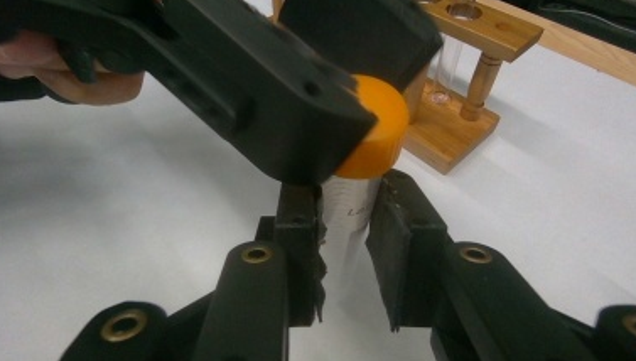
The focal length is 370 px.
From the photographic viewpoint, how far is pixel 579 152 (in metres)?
0.278

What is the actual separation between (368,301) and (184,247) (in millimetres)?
116

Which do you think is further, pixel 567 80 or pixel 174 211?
pixel 567 80

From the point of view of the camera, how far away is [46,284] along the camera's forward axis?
0.685 ft

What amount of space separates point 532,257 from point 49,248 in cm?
29.7

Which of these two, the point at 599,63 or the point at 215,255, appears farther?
the point at 599,63

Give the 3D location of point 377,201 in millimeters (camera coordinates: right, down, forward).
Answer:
(15, 5, 93)

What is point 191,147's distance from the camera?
27.8cm

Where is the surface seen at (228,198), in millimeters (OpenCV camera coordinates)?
(-61, 12, 249)

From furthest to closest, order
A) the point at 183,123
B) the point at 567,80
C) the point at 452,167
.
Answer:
1. the point at 567,80
2. the point at 183,123
3. the point at 452,167

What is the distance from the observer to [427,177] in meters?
0.262

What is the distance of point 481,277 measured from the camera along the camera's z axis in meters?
0.065

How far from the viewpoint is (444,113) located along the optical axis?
282mm

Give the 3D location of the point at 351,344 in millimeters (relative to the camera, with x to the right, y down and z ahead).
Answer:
(17, 85, 191)

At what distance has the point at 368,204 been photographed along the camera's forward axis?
0.093 metres

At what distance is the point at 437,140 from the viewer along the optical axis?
10.39 inches

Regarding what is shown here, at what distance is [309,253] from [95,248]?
20.4 cm

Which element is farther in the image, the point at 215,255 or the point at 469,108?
the point at 469,108

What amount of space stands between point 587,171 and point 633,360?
0.861ft

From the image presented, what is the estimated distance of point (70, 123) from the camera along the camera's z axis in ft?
0.968

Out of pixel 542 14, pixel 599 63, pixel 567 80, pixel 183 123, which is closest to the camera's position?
pixel 183 123

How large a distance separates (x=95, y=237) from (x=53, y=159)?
0.290 ft

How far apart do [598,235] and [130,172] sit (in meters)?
0.316
